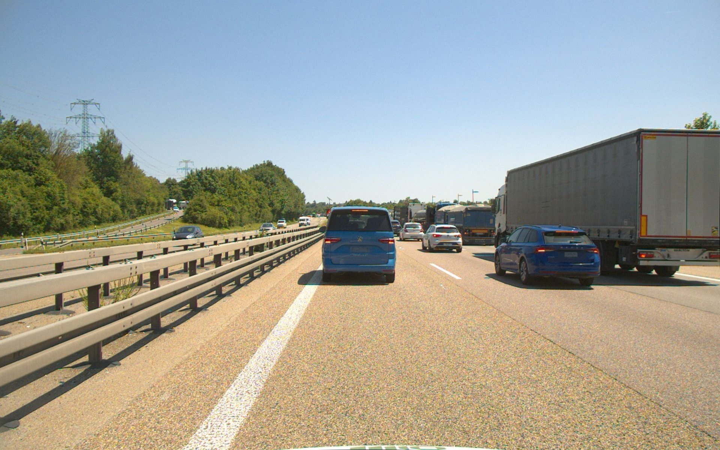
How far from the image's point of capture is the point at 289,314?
1022 centimetres

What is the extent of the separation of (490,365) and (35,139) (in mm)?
86571

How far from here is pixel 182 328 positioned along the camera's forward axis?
8.91 meters

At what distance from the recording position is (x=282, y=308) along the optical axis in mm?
10939

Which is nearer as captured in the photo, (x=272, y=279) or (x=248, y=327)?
(x=248, y=327)

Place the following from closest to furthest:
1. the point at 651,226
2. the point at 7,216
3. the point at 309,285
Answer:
1. the point at 309,285
2. the point at 651,226
3. the point at 7,216

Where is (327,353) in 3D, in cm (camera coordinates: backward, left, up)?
(-719, 45, -150)

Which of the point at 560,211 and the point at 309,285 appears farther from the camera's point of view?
the point at 560,211

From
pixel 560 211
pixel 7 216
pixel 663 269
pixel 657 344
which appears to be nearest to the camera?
pixel 657 344

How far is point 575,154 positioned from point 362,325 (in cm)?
1413

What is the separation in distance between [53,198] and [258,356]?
8139 cm

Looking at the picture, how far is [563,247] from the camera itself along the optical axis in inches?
560

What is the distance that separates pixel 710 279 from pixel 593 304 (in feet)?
27.0

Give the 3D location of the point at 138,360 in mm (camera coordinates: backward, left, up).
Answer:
(-6771, 2544, -1487)

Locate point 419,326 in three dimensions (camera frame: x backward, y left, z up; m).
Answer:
(-9.08, -0.80, -1.51)

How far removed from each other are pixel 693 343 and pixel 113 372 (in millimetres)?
7047

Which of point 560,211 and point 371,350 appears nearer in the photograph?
point 371,350

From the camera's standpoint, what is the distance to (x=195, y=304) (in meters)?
10.4

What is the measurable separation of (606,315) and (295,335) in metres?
5.39

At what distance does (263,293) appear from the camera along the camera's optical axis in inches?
517

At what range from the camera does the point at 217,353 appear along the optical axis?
23.6 feet

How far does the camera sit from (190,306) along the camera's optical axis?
10521mm

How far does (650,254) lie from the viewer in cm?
1619
